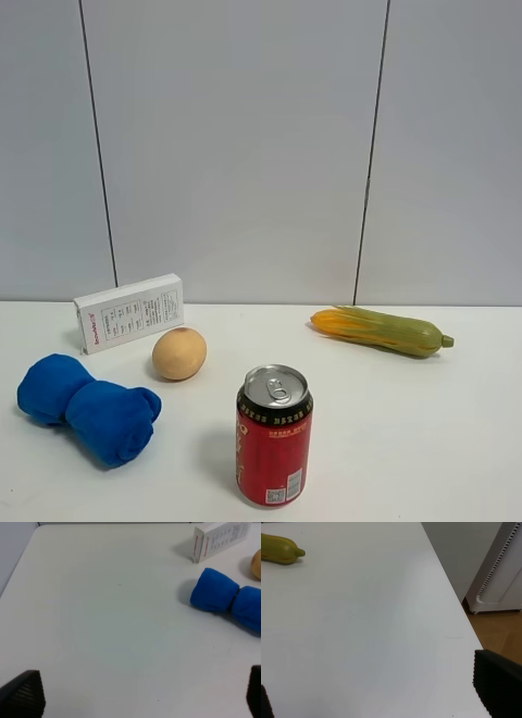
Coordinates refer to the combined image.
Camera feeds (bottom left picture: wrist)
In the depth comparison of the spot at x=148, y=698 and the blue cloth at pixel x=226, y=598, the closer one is the spot at x=148, y=698.
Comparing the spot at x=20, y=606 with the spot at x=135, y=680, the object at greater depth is the spot at x=20, y=606.
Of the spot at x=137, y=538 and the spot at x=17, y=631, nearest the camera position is the spot at x=17, y=631.
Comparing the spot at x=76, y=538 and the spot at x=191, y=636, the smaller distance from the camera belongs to the spot at x=191, y=636.
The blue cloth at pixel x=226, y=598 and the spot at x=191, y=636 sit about 9 cm from each other.
